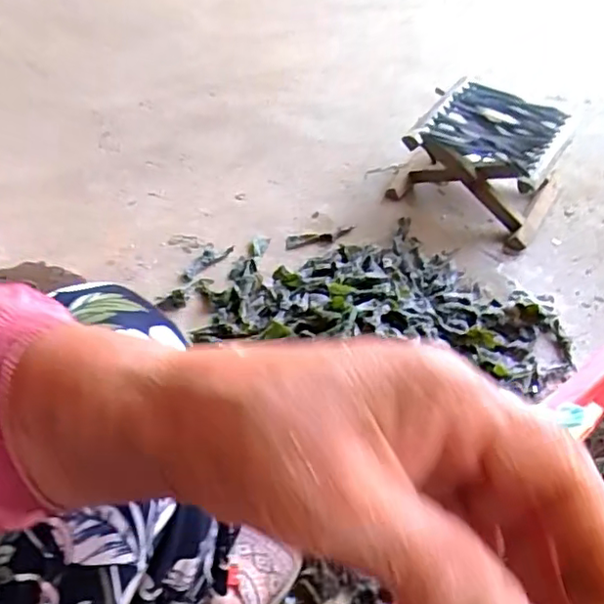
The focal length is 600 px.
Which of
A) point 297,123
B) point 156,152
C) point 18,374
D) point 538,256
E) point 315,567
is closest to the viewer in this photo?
point 18,374

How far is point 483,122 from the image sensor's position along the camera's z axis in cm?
98.7

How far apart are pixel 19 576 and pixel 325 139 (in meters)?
1.068

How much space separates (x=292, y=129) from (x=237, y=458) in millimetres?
1106

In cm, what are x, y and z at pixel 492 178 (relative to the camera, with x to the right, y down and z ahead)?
(31.5, -20.5, 99.5)

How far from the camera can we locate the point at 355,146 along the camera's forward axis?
3.748 feet

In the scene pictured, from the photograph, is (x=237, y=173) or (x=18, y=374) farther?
(x=237, y=173)

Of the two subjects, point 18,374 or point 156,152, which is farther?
point 156,152

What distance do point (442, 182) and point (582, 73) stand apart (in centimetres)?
60.8

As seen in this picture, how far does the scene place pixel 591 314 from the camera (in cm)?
90.5

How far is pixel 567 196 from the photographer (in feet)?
3.573

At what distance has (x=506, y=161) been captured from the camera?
95.0 centimetres

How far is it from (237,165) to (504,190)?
0.484 m

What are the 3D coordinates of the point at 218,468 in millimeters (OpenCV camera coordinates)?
(-20, 39, 141)

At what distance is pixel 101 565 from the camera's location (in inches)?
10.71

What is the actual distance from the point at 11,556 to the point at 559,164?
1.146 meters

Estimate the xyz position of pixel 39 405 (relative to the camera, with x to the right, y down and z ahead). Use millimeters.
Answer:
(-74, 29, 170)

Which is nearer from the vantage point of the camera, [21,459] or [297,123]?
[21,459]

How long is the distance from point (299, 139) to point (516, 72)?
570 millimetres

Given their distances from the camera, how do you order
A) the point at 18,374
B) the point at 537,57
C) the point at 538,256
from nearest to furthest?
the point at 18,374, the point at 538,256, the point at 537,57

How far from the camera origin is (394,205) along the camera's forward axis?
105.8cm

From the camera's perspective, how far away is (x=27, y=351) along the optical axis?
0.179 metres

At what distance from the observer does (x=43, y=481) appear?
0.609ft
